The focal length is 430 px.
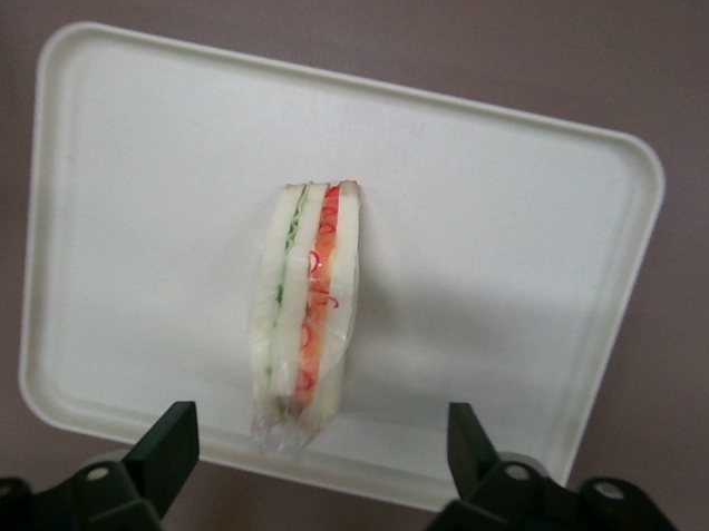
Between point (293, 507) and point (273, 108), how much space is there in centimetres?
27.8

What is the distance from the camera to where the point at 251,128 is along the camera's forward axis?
0.881 ft

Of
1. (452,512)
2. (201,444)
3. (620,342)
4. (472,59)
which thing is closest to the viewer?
(452,512)

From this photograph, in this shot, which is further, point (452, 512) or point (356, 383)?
point (356, 383)

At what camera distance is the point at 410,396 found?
291mm

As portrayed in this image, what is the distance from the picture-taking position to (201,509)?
0.32 metres

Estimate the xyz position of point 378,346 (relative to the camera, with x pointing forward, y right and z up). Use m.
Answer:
(0.286, 0.016, -0.054)

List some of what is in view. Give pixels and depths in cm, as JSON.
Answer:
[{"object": "tray", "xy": [502, 220], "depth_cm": 26.7}]

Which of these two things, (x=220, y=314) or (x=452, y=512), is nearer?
(x=452, y=512)

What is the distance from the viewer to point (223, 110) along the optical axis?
10.54 inches

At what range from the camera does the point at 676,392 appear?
278mm

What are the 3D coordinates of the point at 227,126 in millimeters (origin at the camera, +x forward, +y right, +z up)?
(269, -78, 86)

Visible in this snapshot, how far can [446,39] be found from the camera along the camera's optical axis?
253mm

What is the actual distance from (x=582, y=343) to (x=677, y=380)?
6.7cm

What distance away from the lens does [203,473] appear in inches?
12.37

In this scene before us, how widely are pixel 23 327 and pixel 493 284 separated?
1.038 feet

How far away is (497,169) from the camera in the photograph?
0.26 metres

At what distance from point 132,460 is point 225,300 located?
0.18 m
